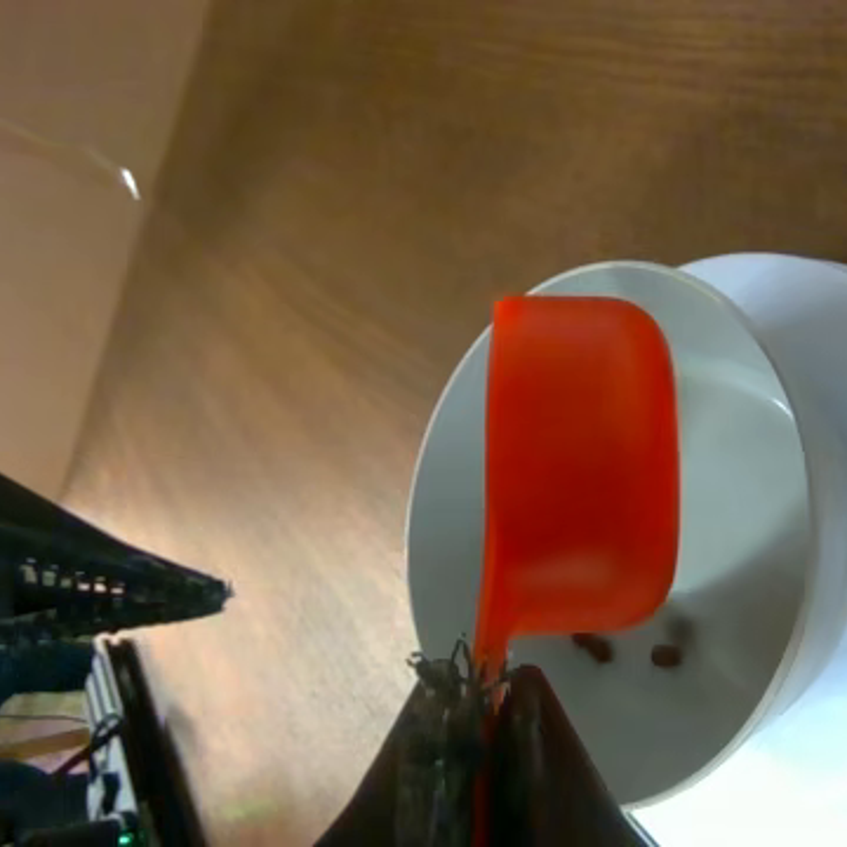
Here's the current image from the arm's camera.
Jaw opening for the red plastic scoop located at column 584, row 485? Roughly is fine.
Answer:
3 cm
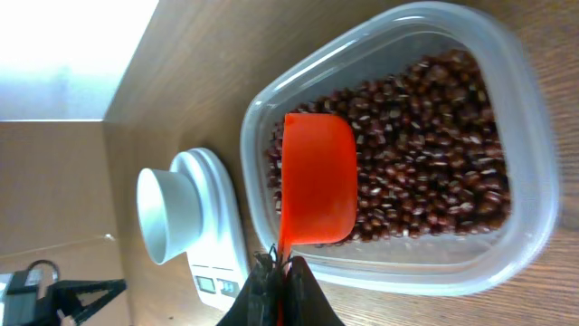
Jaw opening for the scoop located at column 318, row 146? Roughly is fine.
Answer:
3 cm
